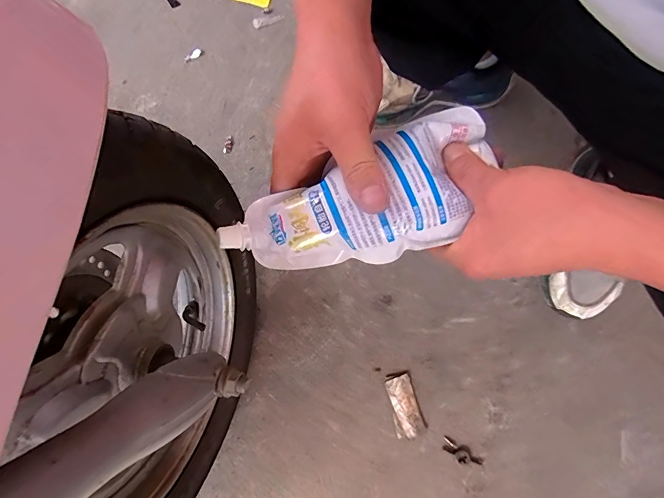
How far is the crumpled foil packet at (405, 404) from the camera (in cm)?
49.6
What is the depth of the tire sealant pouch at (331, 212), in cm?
25.2
